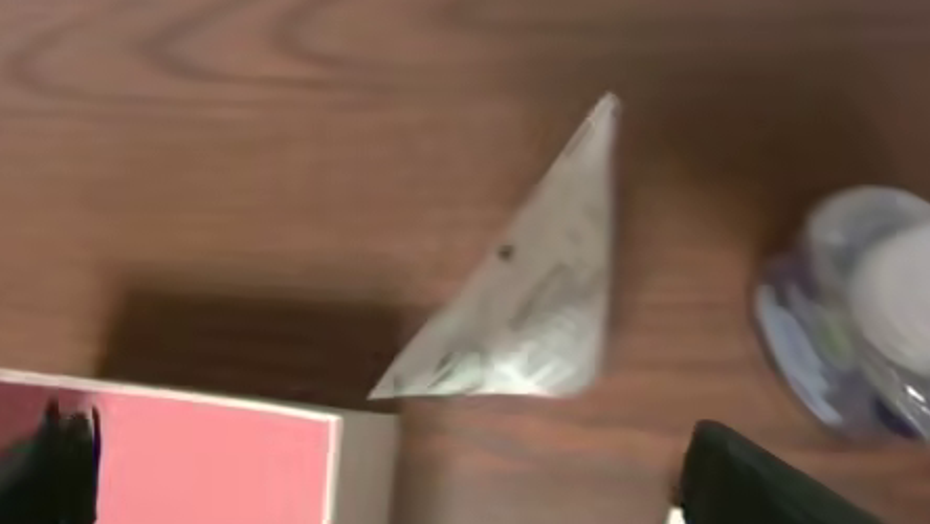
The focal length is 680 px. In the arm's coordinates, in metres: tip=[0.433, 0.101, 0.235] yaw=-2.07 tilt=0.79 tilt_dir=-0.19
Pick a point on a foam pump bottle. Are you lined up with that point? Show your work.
Foam pump bottle: at (908, 309)
Where the gripper would land if lowered straight down: (543, 454)
Error right in the image ~ 0.110 m
Error up in the image ~ 0.039 m
Image right, in the arm's axes = (cos(yaw), sin(yaw)) = (cos(-2.07), sin(-2.07)) = (-0.479, -0.878)
Image up, in the arm's axes = (-sin(yaw), cos(yaw)) = (0.878, -0.479)
Move = error right * image right + error up * image up = 0.110 * (-0.479, -0.878) + 0.039 * (0.878, -0.479) = (-0.018, -0.115) m
Target = tip + move = (0.433, 0.101) + (-0.018, -0.115) = (0.415, -0.014) m
Distance to move = sqrt((-0.018)**2 + (-0.115)**2) = 0.116 m
Lined up (within 0.02 m)? 0.116 >= 0.02, so no
